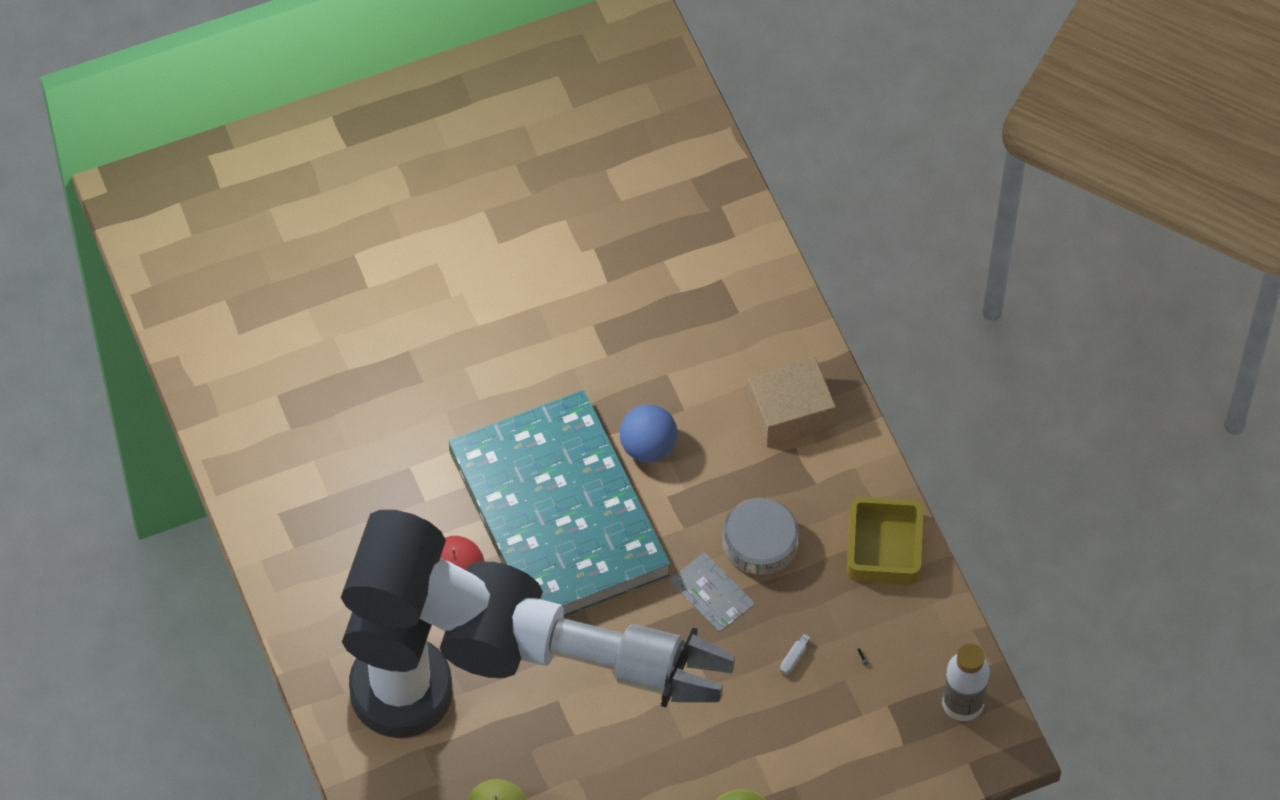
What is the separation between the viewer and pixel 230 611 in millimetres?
5783

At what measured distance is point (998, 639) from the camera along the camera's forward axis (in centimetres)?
576.8

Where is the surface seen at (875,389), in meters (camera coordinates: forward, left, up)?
(5.960, -0.332, 0.015)

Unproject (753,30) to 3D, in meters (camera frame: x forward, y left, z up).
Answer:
(6.260, -0.168, 0.546)

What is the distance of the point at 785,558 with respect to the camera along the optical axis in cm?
475.4

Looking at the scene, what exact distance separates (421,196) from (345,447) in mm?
349

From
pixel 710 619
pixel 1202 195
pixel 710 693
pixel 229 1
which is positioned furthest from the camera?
pixel 229 1

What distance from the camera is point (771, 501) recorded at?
478.1 cm

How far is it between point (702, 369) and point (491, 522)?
12.78 inches

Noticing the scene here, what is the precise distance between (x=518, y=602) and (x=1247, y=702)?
1589 mm

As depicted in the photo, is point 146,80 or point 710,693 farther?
point 146,80

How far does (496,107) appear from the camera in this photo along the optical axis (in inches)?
200.10

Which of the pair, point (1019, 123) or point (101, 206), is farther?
point (1019, 123)

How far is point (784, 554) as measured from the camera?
4.750 m

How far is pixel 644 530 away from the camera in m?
4.768

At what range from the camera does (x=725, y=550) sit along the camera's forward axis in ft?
15.668

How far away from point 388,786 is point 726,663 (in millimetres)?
438
